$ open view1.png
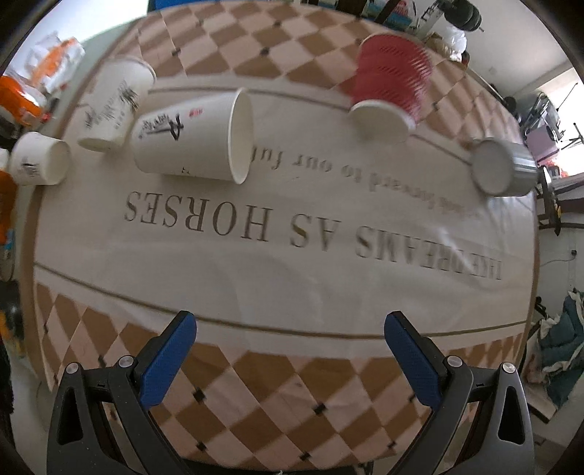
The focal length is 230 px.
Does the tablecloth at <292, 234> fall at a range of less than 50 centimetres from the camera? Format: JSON {"answer": true}
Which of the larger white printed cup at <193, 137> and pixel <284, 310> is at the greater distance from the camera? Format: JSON {"answer": "pixel <284, 310>"}
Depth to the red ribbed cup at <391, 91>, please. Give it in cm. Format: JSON {"answer_cm": 14.4}
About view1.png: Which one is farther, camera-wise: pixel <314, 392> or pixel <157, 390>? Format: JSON {"answer": "pixel <314, 392>"}
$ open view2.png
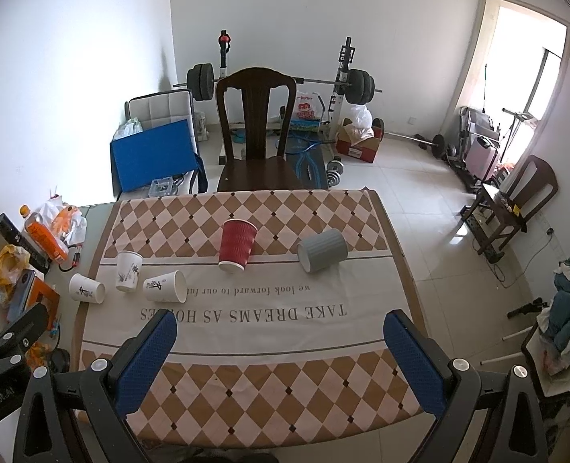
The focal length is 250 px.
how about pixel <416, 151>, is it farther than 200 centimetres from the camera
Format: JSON {"answer": true}
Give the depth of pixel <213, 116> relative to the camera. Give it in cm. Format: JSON {"answer_cm": 224.2}
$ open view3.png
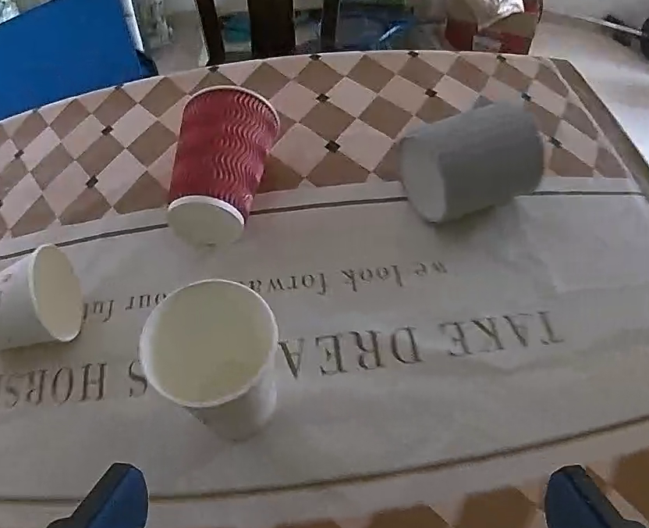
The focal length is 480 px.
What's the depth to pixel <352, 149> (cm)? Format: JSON {"answer_cm": 45.3}
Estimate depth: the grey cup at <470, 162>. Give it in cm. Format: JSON {"answer_cm": 34.4}
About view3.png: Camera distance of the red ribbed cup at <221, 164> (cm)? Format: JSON {"answer_cm": 35.2}
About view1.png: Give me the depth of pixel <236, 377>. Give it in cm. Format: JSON {"answer_cm": 17.8}
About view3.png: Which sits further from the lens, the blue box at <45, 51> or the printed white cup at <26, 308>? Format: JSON {"answer": "blue box"}
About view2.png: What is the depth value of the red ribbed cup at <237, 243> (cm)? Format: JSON {"answer_cm": 56.1}
